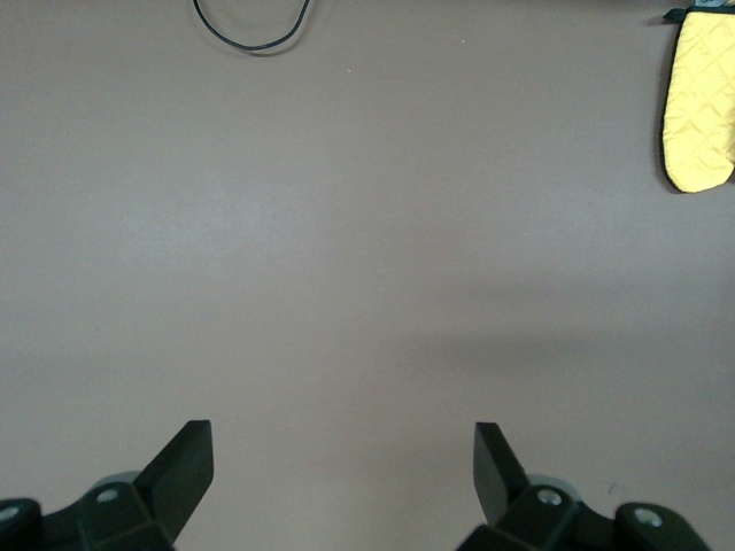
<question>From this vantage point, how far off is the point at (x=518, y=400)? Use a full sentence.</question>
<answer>The distance between the lens and the point at (x=518, y=400) is 61.4 centimeters.</answer>
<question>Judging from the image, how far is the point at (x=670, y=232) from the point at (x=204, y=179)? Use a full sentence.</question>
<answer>Going straight from the point at (x=670, y=232) to the point at (x=204, y=179) covers 63.5 centimeters.</answer>
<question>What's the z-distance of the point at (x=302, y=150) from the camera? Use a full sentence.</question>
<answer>The range from the camera to the point at (x=302, y=150) is 59.2 centimeters.</answer>
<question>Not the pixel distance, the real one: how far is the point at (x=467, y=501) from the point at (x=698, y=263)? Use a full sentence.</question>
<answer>Going straight from the point at (x=467, y=501) to the point at (x=698, y=263) covers 45.9 centimeters.</answer>
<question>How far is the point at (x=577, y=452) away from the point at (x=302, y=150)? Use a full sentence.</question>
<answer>distance from the point at (x=577, y=452) to the point at (x=302, y=150) is roughly 56.3 centimeters</answer>
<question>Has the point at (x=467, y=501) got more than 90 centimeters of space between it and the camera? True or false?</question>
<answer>false</answer>
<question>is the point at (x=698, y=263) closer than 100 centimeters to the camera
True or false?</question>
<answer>true</answer>
